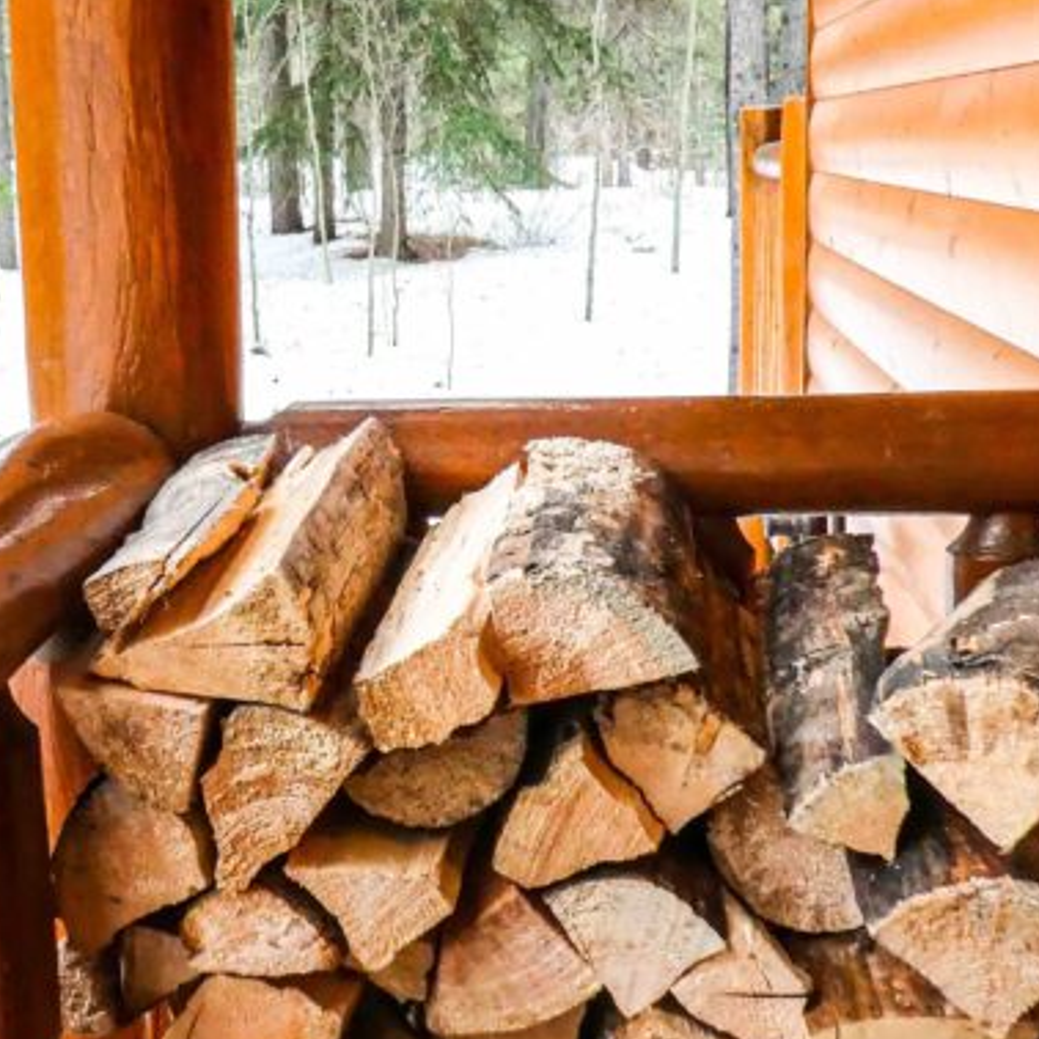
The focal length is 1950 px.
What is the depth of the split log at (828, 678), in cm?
126.0
